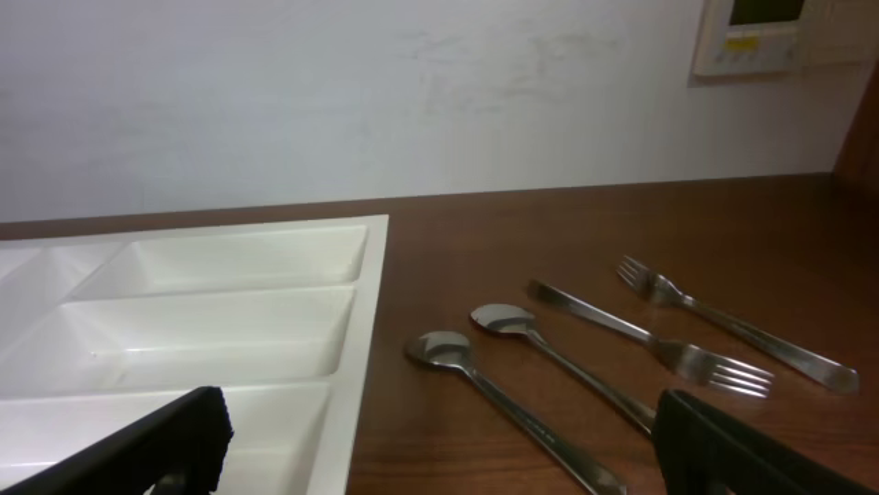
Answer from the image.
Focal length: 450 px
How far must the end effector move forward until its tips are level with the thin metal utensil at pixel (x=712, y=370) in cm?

18.0cm.

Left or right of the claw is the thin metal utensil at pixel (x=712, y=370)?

Right.

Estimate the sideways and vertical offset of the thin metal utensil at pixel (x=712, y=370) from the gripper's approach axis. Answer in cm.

19.6cm right, 14.1cm down.

